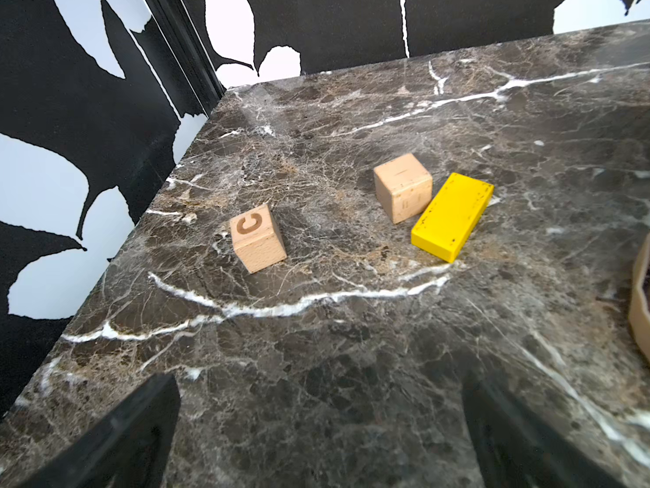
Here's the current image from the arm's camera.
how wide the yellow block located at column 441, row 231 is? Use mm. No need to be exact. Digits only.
30

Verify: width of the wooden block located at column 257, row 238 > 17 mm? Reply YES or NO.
YES

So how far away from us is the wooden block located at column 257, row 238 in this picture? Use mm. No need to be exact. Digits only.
195

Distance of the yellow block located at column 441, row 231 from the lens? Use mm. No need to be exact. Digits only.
182

